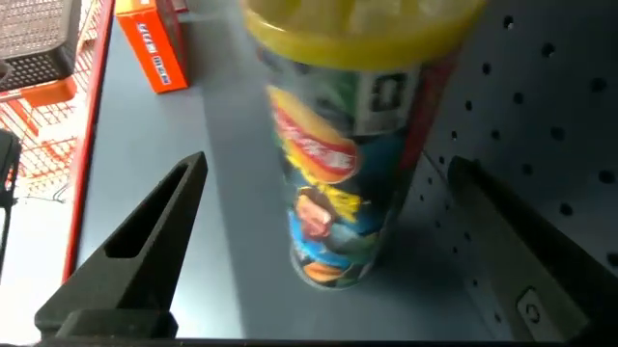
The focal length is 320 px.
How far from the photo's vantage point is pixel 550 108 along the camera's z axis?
12.1cm

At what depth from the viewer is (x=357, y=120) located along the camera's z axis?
9.7 cm

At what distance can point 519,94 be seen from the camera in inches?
5.32

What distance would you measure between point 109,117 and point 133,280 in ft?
1.167

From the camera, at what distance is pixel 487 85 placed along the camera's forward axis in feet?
0.487

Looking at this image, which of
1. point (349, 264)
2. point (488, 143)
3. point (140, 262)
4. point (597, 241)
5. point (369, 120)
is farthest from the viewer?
point (349, 264)

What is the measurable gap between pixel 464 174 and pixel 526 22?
0.064 meters

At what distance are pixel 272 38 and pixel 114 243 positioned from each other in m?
0.068

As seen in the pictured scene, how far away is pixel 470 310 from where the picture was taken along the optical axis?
22.7cm

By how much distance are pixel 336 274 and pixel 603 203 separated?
0.143 metres

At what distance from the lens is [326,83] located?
3.46 inches

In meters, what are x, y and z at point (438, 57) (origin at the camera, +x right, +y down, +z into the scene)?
(0.035, -0.031, 0.086)

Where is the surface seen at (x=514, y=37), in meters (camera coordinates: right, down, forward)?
(0.082, -0.053, 0.126)

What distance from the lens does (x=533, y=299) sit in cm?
7.8

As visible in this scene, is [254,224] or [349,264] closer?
[349,264]

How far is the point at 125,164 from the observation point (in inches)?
12.58

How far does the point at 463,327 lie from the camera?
222 millimetres

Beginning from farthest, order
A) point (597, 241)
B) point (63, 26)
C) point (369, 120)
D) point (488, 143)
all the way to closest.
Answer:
point (63, 26), point (488, 143), point (597, 241), point (369, 120)

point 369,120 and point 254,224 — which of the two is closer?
point 369,120

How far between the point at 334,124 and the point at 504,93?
0.089 m

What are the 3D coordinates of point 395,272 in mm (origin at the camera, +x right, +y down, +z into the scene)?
(69, 81, 251)

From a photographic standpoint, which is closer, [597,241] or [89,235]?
[597,241]

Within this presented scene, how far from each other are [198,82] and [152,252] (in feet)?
1.180
